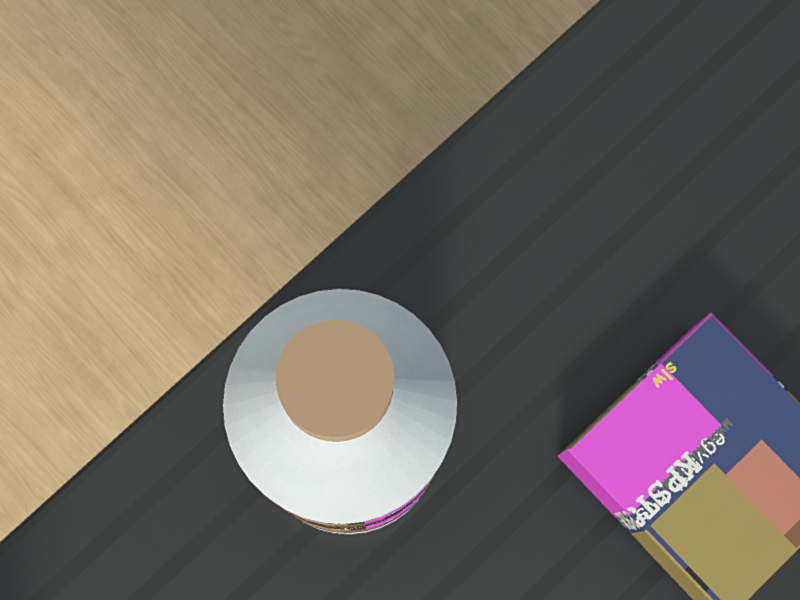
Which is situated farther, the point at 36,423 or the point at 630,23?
the point at 36,423

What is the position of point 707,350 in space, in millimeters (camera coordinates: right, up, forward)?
(112, -18, 488)

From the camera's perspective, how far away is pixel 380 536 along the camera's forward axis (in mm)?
500

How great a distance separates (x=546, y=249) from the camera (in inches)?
20.61

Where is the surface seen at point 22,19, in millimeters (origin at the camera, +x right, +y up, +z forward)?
(-428, 318, 1521)

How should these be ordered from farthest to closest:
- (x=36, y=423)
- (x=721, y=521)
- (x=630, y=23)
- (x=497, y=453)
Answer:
(x=36, y=423)
(x=630, y=23)
(x=497, y=453)
(x=721, y=521)

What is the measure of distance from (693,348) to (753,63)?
0.129 m

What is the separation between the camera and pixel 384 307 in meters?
0.390

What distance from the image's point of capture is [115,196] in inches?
58.34

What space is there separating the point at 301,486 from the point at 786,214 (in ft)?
0.824

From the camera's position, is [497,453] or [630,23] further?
[630,23]

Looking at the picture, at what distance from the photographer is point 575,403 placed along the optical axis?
51.1 centimetres

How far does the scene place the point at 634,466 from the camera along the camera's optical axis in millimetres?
479

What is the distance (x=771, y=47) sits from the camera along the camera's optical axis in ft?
1.778

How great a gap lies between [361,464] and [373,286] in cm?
16.1

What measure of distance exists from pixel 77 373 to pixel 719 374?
1.063 metres

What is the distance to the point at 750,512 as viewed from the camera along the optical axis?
477 mm

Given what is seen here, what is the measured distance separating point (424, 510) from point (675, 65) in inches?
8.03

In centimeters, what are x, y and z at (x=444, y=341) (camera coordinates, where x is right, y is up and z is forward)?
(1.7, -1.6, 51.5)

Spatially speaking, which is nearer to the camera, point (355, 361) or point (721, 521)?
point (355, 361)

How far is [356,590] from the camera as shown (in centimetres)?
49.6

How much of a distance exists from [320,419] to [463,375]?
181 mm

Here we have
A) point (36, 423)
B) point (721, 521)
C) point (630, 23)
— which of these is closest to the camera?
point (721, 521)
